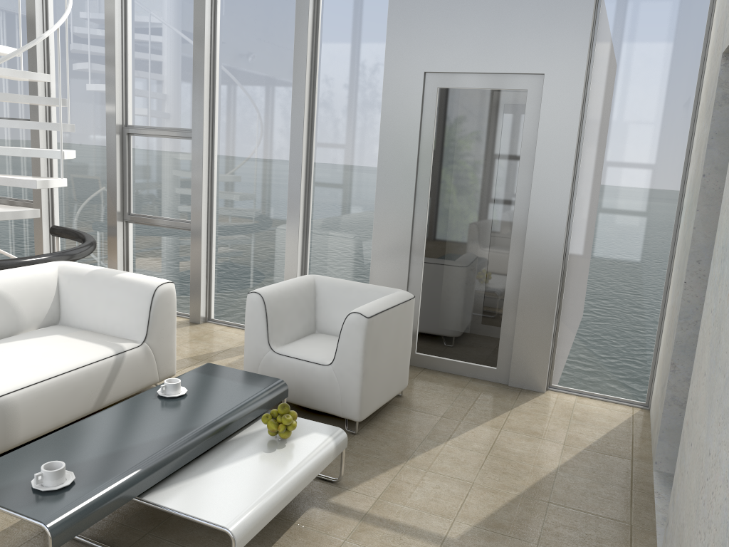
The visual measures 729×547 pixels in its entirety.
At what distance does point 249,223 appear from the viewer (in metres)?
5.19

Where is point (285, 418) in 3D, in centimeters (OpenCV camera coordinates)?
(-34, 62, 271)

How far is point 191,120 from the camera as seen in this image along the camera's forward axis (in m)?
5.26

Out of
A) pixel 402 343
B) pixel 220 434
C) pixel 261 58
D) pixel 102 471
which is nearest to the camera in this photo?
pixel 102 471

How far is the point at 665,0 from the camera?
12.4ft

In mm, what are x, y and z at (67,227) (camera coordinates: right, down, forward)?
(-2658, -411, 5646)

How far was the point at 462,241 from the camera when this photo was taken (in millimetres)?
4422

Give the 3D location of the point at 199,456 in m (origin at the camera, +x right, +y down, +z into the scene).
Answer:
(-0.68, 0.75, 2.60)

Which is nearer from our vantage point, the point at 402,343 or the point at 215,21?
the point at 402,343

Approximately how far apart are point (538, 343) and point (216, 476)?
2.57m

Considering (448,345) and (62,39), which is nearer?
(448,345)

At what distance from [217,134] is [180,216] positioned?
800mm

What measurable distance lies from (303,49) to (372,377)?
8.32 feet

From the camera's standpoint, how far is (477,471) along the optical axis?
3194mm

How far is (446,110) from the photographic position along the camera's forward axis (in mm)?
4328

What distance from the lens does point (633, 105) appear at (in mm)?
3944

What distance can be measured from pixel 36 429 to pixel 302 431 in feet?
4.27

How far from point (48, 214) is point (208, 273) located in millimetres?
1866

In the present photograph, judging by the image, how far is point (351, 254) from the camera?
16.0 feet

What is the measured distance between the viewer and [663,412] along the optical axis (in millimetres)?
3274

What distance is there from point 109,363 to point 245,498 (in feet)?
4.93

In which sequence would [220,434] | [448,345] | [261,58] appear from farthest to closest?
[261,58] → [448,345] → [220,434]
